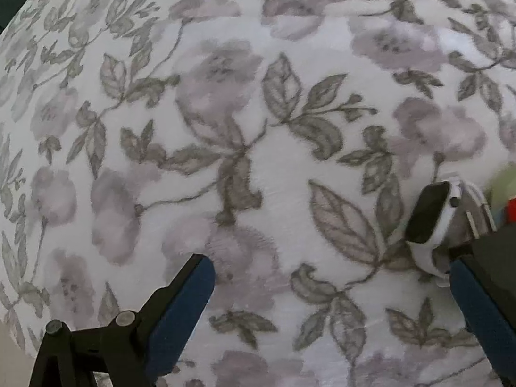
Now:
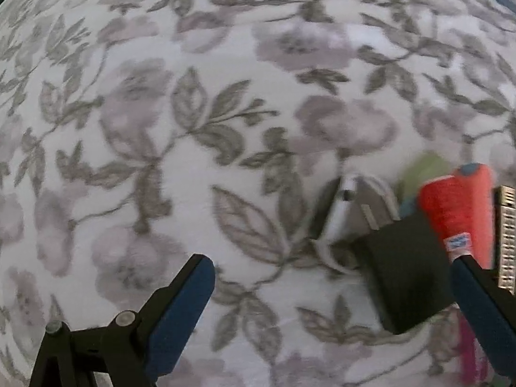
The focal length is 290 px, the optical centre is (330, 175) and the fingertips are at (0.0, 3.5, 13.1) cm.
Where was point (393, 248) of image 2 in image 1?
[489, 255]
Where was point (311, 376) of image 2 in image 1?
[389, 376]
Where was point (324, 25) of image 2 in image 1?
[416, 26]
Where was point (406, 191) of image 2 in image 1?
[493, 201]
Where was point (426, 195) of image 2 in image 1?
out of view
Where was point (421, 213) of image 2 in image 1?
[514, 224]
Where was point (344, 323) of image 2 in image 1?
[426, 325]
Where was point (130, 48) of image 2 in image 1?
[210, 27]
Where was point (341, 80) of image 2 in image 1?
[436, 84]
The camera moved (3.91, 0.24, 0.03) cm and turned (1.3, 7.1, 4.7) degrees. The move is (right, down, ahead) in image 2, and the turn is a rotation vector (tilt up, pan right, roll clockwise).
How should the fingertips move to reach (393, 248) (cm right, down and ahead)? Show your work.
Same point in image 1: (489, 255)
Lens distortion: too large to triangulate
Depth by eye ≈ 13.0 cm
Right of the camera = (x − centre x) × depth ÷ focal length = (393 − 330) × 13.0 ÷ 290 = 2.8 cm
Down from the camera = (y − centre y) × depth ÷ focal length = (248 − 175) × 13.0 ÷ 290 = 3.3 cm
From the fingertips = (right, down, depth) − fingertips = (2.8, 3.3, 13.0) − (0.0, 3.5, 13.1) = (2.8, -0.2, -0.1) cm
Between the fingers? maybe
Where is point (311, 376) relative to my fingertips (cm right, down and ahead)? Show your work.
Same point in image 1: (389, 376)
Lens distortion: too large to triangulate
Depth by eye ≈ 14.3 cm
Right of the camera ≈ -1.1 cm
Down from the camera ≈ 12.0 cm
From the fingertips = (right, down, depth) − fingertips = (-1.1, 12.0, 14.3) − (0.0, 3.5, 13.1) = (-1.1, 8.5, 1.2) cm
Between the fingers? no
